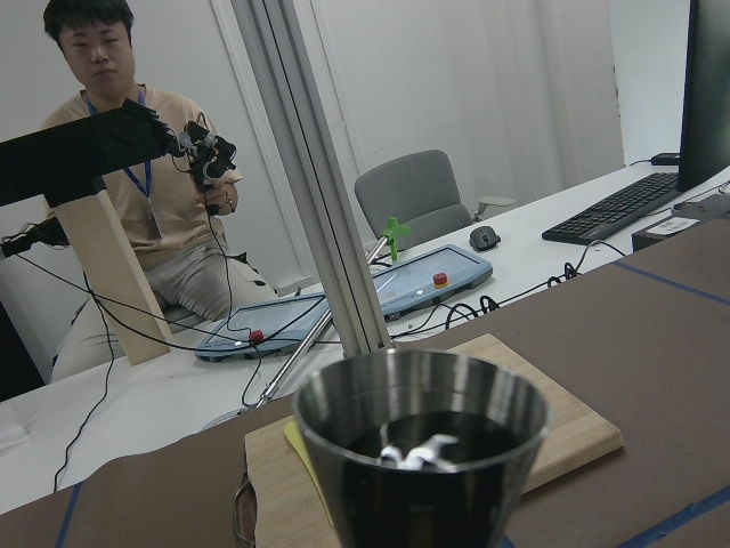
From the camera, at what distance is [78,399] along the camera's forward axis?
1.156 m

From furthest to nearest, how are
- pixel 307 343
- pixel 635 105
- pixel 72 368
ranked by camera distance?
pixel 635 105
pixel 72 368
pixel 307 343

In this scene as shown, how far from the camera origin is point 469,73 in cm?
267.5

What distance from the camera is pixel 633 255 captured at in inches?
31.64

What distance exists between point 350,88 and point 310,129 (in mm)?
2041

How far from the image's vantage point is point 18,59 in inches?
81.98

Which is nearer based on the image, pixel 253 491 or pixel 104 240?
pixel 253 491

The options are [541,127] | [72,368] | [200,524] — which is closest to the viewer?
[200,524]

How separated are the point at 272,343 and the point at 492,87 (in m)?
2.166

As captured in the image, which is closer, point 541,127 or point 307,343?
point 307,343

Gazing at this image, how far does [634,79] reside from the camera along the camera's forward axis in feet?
6.754

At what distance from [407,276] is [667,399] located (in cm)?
72.7

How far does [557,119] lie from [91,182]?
6.905 ft

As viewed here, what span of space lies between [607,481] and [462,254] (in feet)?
2.657

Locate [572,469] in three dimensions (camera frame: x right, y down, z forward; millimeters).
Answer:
(177, 166, 455)

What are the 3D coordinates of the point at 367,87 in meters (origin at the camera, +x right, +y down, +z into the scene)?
(0.010, -0.906, 2.536)

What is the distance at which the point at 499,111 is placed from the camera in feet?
9.087

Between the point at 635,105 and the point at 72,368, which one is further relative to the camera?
the point at 635,105

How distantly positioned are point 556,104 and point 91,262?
7.011 ft

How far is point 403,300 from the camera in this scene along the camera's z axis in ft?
3.539

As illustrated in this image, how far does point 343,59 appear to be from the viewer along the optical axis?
2.470 metres

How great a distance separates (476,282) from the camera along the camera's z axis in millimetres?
1098

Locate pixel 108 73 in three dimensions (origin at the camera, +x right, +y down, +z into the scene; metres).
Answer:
(-0.748, -0.592, 1.541)
